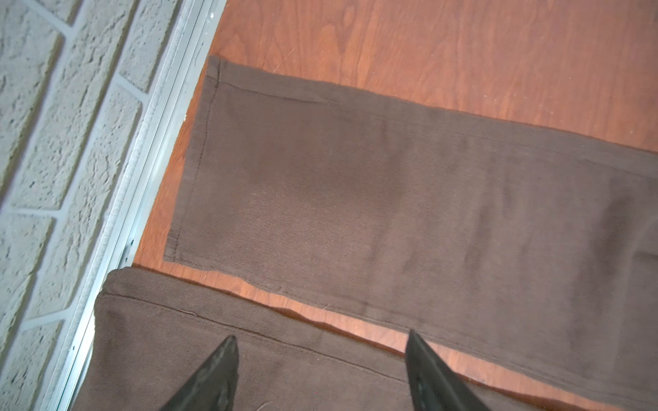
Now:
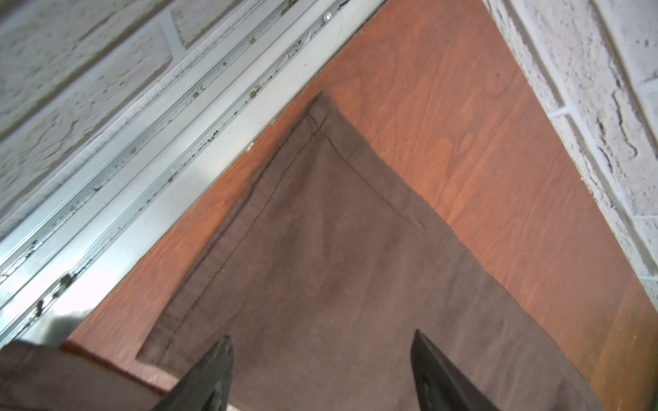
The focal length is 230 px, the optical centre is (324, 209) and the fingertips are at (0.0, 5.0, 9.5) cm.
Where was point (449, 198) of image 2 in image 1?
[351, 67]
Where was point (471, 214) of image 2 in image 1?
[381, 68]
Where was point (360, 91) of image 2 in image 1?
[241, 41]
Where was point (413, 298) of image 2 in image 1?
[347, 159]
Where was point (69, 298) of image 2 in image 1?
[134, 249]
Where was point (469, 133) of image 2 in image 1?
[348, 8]
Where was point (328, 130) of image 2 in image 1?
[224, 78]
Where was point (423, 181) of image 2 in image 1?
[318, 68]
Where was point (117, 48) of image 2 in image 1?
[101, 106]
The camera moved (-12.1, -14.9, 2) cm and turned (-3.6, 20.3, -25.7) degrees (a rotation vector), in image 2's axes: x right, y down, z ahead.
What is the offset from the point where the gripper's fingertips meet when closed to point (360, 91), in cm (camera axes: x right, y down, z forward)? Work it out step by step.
Match in image 1: (241, 41)
Lens distortion: small
Corrected for the turn = (241, 41) rotated by (3.6, -20.3, 25.7) degrees = (238, -54)
Disparity in y = -54 - 91 = -145 px
Pixels from centre = -54 - 209 = -263 px
Depth = (focal length * move down - pixels from centre * move ahead) / disparity = (230 * (-14.9) - (-263) * 2) / (-145) = (-3427 - (-526)) / (-145) = -2901 / (-145) = 20.0 cm
Right of the camera: about 3.1 cm
Down from the camera: about -9.6 cm
Offset = (right, down, depth) - fingertips = (3.1, -9.6, 20.0) - (0.0, 5.0, 9.5) = (3.1, -14.6, 10.5) cm
Between the fingers? no
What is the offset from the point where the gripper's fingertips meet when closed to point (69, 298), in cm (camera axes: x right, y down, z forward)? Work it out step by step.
Match in image 1: (134, 249)
Lens distortion: small
Corrected for the turn = (134, 249) rotated by (3.6, -20.3, 25.7) degrees = (-65, 94)
Disparity in y = 94 - 298 = -204 px
Pixels from centre = 94 - 209 = -115 px
Depth = (focal length * move down - pixels from centre * move ahead) / disparity = (230 * (-14.9) - (-115) * 2) / (-204) = (-3427 - (-230)) / (-204) = -3197 / (-204) = 15.7 cm
Right of the camera: about -17.5 cm
Down from the camera: about 5.7 cm
Offset = (right, down, depth) - fingertips = (-17.5, 5.7, 15.7) - (0.0, 5.0, 9.5) = (-17.5, 0.7, 6.2) cm
Between the fingers? no
